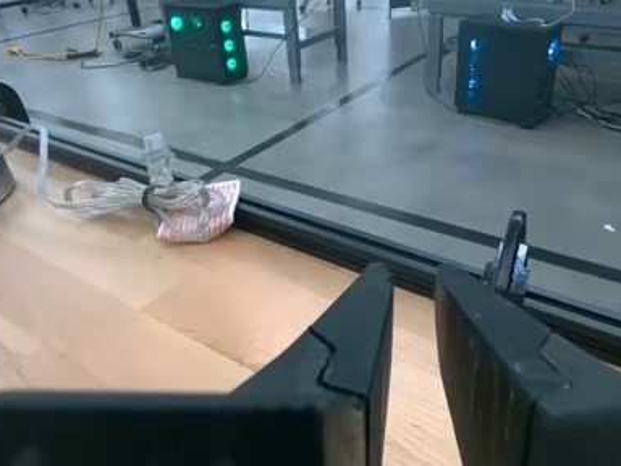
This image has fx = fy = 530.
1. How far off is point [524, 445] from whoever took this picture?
Around 0.06 m.
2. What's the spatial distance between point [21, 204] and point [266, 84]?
Around 2.69 m.
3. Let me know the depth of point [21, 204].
Around 0.49 m.
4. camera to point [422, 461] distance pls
Around 0.24 m.
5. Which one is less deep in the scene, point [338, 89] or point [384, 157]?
Point [384, 157].
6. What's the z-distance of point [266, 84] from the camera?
Around 3.05 m.
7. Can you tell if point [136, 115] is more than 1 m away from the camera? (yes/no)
Yes.
